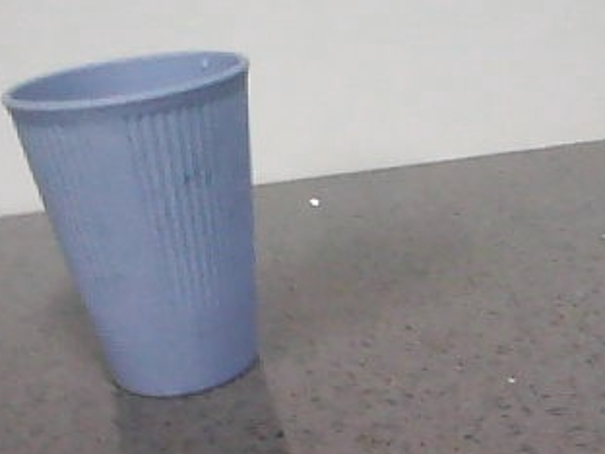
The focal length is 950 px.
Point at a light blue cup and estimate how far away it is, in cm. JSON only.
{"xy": [134, 142], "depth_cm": 29.1}
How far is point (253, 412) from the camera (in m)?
0.33
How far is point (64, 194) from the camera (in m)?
0.31
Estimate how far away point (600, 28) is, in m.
0.57
